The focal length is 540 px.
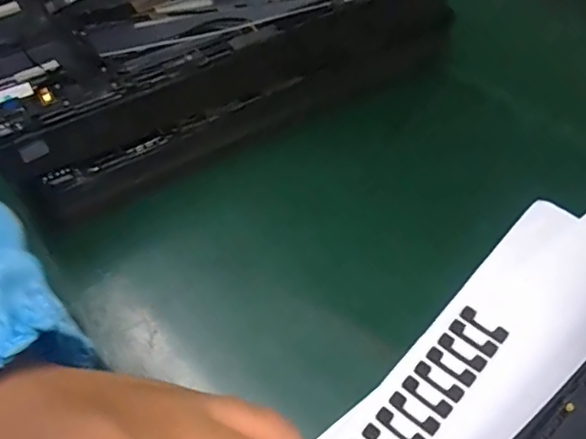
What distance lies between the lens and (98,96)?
242 millimetres

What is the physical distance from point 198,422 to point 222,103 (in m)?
0.171

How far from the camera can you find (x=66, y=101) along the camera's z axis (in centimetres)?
24.0

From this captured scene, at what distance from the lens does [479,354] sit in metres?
0.206

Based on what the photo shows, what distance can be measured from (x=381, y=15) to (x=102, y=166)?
0.519 feet

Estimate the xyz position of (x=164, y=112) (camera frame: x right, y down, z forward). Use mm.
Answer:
(-61, -50, 258)

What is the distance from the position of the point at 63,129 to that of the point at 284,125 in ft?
0.366

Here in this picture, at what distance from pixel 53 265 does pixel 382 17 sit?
209 millimetres

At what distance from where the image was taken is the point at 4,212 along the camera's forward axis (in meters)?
0.203

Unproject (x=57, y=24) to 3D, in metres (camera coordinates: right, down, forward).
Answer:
(-0.122, -0.101, 0.288)

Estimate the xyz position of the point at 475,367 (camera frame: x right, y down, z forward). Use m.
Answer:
(0.070, 0.057, 0.204)

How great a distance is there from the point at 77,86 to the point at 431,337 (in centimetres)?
18.7

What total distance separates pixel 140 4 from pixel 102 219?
12.0cm

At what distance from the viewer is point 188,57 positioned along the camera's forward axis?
10.00 inches

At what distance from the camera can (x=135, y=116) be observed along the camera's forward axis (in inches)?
9.89

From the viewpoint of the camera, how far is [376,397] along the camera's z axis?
0.198 m

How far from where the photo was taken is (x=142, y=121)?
0.255m

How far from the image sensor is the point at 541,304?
220 mm
